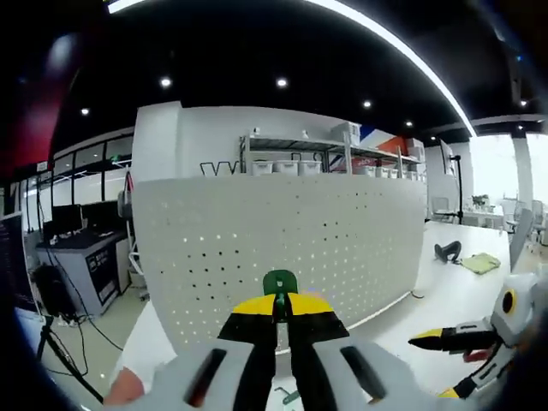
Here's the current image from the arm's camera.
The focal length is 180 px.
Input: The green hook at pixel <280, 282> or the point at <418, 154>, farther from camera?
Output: I'd go with the point at <418, 154>.
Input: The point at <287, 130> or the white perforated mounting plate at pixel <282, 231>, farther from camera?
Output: I'd go with the point at <287, 130>.
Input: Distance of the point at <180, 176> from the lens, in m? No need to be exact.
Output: Close to 2.33 meters.
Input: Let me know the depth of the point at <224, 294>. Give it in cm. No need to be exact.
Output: I'd estimate 27 centimeters.
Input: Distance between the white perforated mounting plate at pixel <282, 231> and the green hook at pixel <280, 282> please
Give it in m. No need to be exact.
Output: Straight line: 0.17 meters.
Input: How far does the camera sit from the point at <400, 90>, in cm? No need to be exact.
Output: The point at <400, 90> sits about 217 centimeters away.
